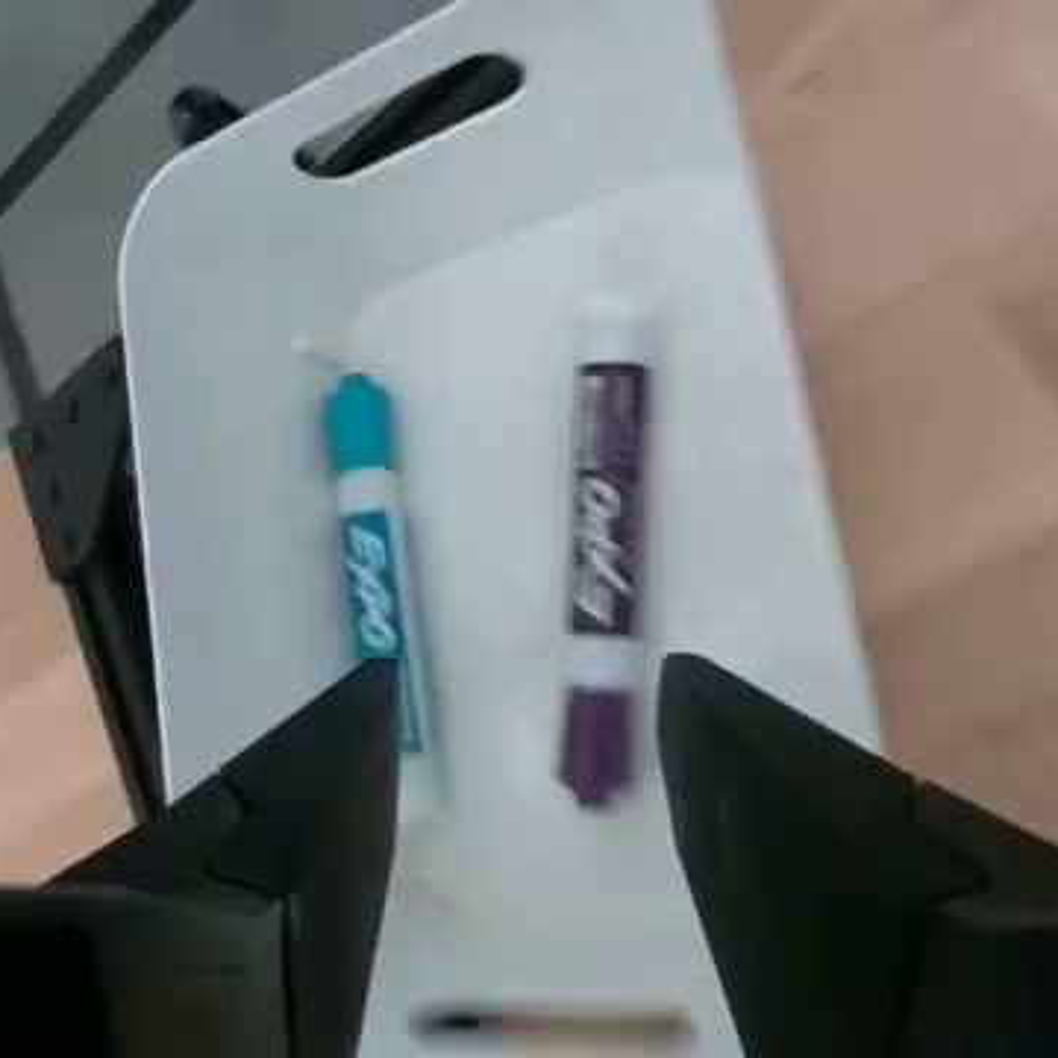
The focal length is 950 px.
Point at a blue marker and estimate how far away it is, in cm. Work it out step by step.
Pixel: (386, 633)
Opposite edges: (349, 371), (412, 819)
Apparent size = sqrt((412 - 349)**2 + (819 - 371)**2) = 452 px
Physical size ~ 12.7 cm
Distance = focal length * physical size / apparent size = 950 * 12.7 / 452 = 26.7 cm
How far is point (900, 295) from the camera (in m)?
0.220
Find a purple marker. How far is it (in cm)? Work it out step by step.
Pixel: (615, 365)
Opposite edges: (599, 807), (617, 296)
Apparent size = sqrt((617 - 599)**2 + (807 - 296)**2) = 511 px
Physical size ~ 13.2 cm
Distance = focal length * physical size / apparent size = 950 * 13.2 / 511 = 24.5 cm
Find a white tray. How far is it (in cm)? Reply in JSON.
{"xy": [430, 263], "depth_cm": 27.6}
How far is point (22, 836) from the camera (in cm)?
34.7
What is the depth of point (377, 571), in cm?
26.0
